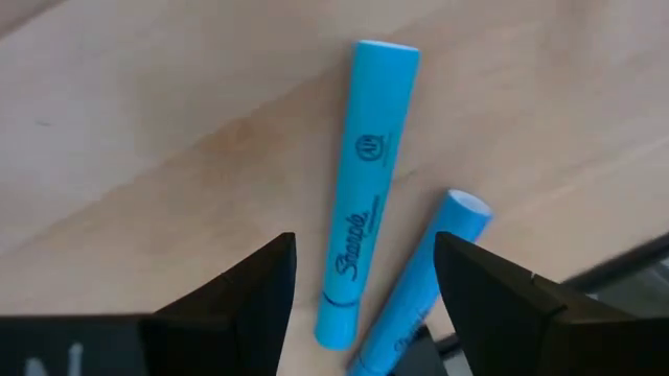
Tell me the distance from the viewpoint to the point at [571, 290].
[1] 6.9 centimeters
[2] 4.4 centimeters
1
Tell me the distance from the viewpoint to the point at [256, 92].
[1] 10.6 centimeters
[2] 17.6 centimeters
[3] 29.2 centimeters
1
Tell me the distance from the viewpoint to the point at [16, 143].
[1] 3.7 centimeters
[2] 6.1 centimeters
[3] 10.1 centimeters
3
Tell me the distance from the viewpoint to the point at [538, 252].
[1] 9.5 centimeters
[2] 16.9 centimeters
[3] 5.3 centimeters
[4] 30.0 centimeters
2
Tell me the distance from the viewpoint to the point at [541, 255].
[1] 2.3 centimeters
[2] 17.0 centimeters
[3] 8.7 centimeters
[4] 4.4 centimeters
2
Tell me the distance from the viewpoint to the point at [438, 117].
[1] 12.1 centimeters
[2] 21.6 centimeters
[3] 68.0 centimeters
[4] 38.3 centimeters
1
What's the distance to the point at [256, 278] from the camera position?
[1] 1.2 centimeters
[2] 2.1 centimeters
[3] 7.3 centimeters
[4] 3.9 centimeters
3
